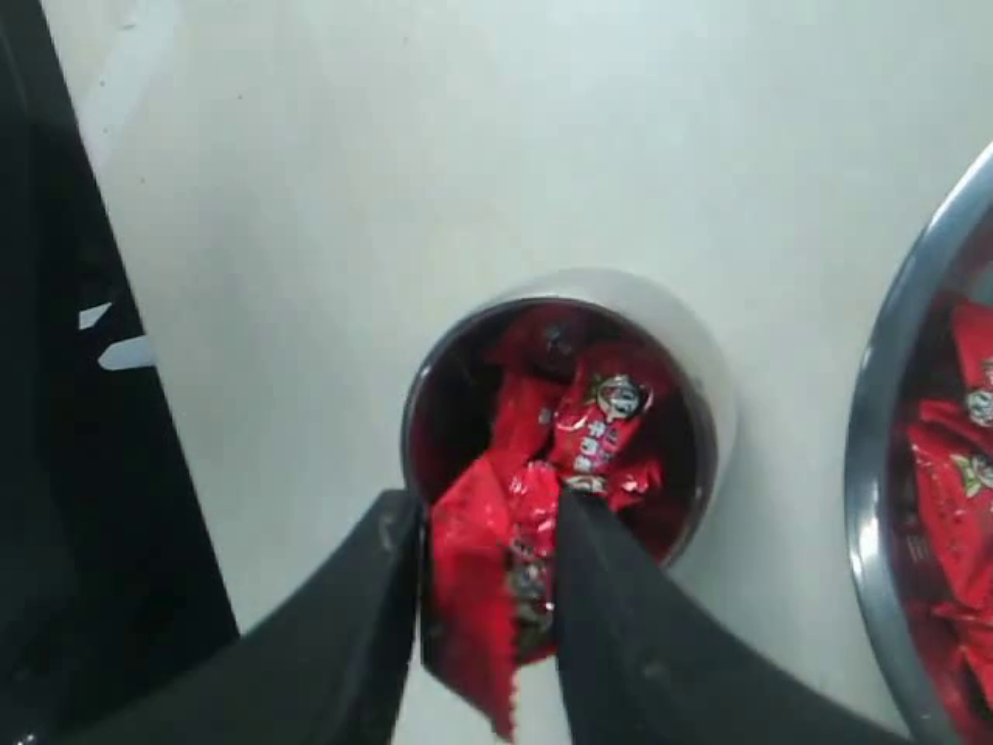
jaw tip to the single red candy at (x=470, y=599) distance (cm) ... 1.3
